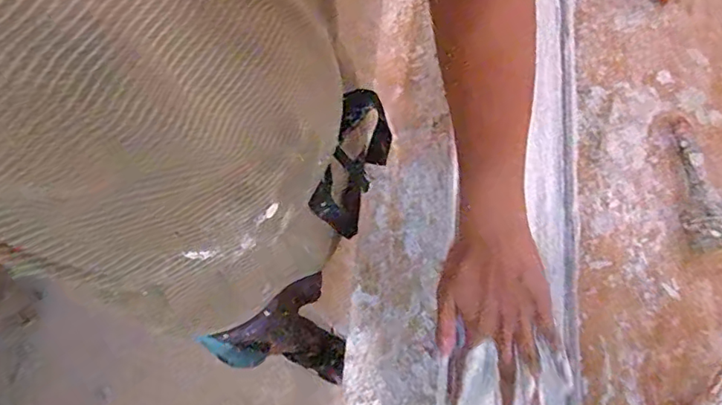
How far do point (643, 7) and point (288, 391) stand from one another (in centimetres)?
113.4

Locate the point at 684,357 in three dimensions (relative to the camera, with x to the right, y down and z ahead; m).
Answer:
(0.335, 0.161, 0.549)

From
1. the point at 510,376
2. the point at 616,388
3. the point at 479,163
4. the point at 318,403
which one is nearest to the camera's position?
the point at 479,163

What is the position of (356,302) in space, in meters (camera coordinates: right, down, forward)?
(-0.003, 0.105, 0.576)

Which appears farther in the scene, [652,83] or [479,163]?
[652,83]

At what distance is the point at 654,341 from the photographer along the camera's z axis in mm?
556

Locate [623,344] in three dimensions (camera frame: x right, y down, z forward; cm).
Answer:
(27.4, 14.8, 55.7)

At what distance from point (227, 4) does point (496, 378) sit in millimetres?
375

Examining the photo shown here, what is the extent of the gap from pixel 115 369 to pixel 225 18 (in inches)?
47.78

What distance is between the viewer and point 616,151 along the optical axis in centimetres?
61.1

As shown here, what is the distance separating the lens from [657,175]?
0.603m

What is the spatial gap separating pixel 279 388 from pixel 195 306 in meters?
0.934

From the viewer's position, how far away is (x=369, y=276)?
0.583m

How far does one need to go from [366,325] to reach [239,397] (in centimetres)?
89.7

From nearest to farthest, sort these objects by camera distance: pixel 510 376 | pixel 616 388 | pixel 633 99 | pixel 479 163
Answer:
pixel 479 163
pixel 510 376
pixel 616 388
pixel 633 99

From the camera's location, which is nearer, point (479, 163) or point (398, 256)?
point (479, 163)

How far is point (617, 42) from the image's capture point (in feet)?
2.142

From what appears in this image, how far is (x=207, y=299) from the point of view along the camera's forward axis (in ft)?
1.671

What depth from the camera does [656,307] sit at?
56.4 cm

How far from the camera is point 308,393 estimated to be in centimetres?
136.8

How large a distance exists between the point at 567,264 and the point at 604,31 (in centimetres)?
31.9

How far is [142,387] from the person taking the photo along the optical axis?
129.7 centimetres

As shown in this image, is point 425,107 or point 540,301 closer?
point 540,301
